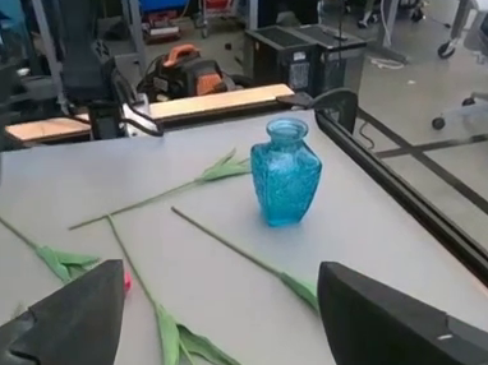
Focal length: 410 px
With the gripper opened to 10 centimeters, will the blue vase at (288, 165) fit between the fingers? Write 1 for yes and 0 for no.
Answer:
1
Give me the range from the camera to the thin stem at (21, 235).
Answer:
It's 53.6 centimeters away.
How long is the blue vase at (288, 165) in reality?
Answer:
close to 13.1 centimeters
